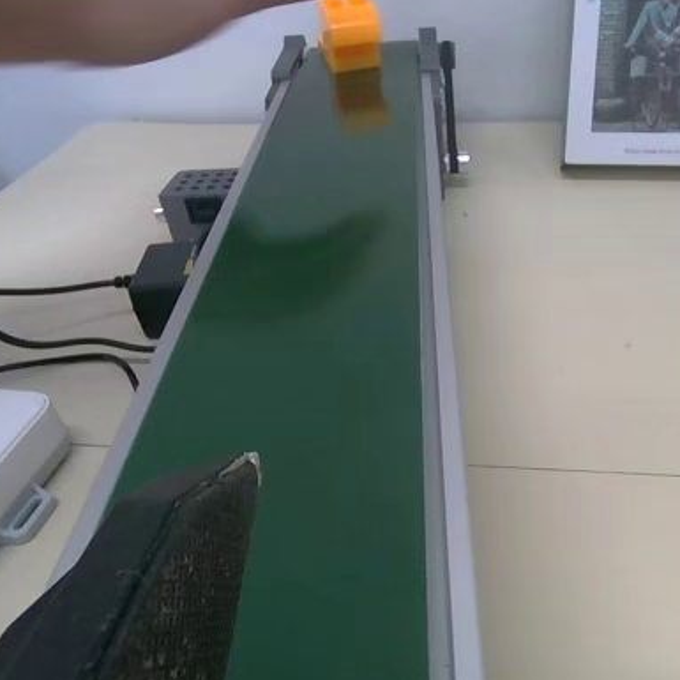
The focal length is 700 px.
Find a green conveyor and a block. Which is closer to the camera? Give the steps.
Green conveyor: at (309, 426), depth ≈ 19.7 cm
Block: at (348, 25), depth ≈ 46.4 cm
Compare the depths: 19.7 < 46.4
Closer to the camera: green conveyor
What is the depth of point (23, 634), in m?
0.06
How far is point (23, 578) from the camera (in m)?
0.25
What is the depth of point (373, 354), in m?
0.22
